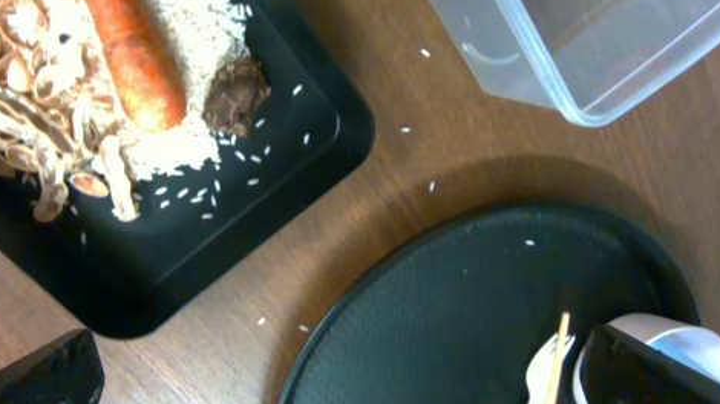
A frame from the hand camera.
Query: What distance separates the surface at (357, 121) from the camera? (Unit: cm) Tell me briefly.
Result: About 30 centimetres from the camera.
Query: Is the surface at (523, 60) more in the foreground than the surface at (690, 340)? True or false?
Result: true
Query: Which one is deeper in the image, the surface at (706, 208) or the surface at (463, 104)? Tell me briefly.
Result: That's the surface at (706, 208).
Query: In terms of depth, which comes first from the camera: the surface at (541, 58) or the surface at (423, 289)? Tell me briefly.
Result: The surface at (541, 58), it seems.
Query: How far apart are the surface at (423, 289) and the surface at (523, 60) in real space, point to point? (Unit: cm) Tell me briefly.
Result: The distance is about 17 centimetres.
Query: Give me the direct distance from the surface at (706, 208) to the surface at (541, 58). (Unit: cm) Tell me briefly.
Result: Looks like 29 centimetres.
